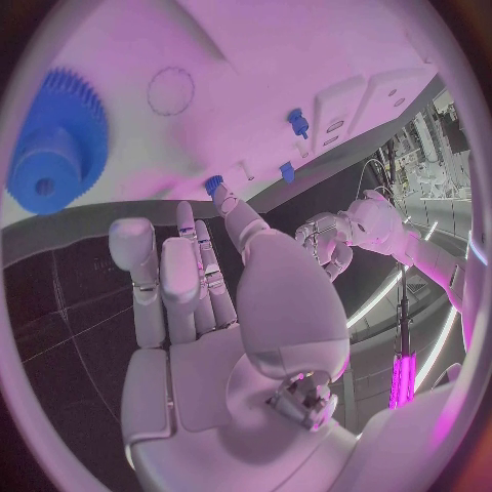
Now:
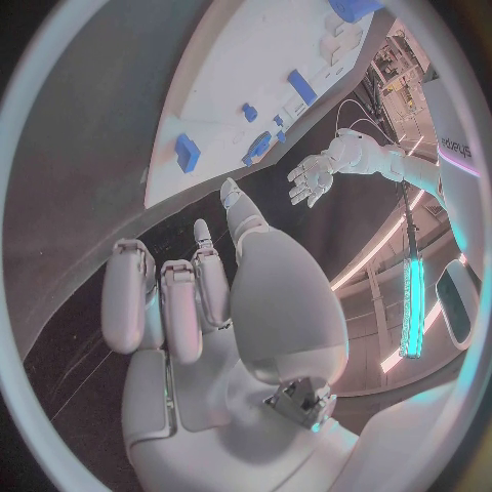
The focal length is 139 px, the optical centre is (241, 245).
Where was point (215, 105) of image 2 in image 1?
moved
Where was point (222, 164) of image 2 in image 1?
[156, 172]
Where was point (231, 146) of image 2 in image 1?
[166, 116]
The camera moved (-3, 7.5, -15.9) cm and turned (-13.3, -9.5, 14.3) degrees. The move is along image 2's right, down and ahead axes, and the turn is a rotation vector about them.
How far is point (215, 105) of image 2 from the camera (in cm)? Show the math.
In image 1: it moved, so can't triangulate
Depth by eye ≈ 9.6 cm
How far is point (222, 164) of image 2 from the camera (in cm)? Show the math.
In image 1: (156, 172)
Lens distortion: too large to triangulate
Depth by eye ≈ 25.4 cm
